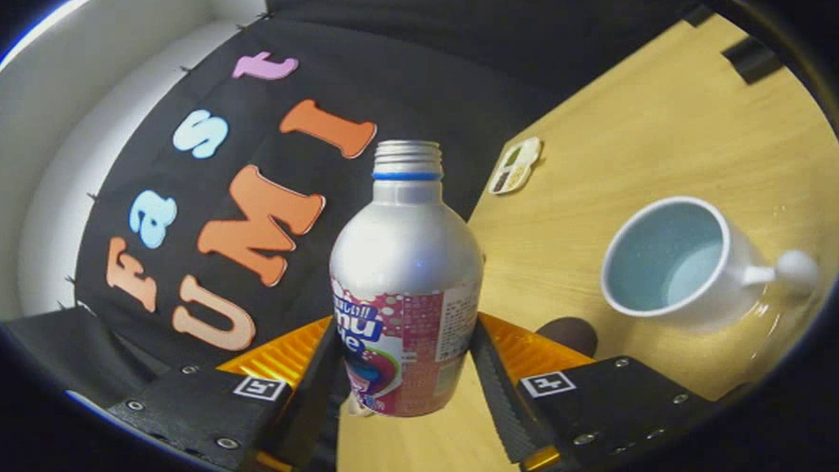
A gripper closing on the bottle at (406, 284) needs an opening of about 0.057 m.
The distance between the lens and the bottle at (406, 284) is 0.100 m.
